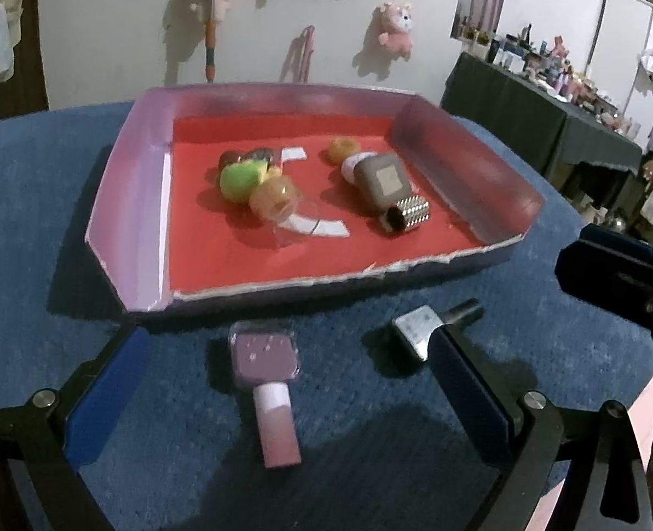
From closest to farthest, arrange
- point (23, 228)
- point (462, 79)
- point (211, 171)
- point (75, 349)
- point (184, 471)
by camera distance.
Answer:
1. point (184, 471)
2. point (75, 349)
3. point (23, 228)
4. point (211, 171)
5. point (462, 79)

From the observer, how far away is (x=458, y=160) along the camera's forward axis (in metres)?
0.326

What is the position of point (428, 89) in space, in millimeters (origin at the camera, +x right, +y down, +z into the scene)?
(521, -833, 1430)

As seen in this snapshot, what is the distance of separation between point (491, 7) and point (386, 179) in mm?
1654

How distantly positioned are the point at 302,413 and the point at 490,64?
1618mm

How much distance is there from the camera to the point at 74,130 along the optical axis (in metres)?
0.306

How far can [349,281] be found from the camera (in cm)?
18.7

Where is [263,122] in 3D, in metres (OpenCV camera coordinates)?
(-0.064, -0.148, 0.325)

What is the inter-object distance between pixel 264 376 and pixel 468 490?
131 millimetres

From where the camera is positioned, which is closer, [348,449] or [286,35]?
[348,449]

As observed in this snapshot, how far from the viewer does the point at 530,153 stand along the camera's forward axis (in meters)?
1.088

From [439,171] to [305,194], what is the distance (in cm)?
16.8

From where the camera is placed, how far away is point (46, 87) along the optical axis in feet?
2.763

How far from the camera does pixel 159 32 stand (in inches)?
35.27

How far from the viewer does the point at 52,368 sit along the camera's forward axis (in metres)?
0.138

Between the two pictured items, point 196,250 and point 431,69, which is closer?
point 196,250

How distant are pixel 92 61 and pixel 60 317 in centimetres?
127.4

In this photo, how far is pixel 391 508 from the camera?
5.28 inches

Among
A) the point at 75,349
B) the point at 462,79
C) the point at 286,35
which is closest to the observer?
the point at 75,349

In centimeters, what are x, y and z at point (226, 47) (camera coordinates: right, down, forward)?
(-36.0, -81.1, 103.3)

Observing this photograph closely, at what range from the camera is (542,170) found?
1.055 meters

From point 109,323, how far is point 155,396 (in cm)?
5.6
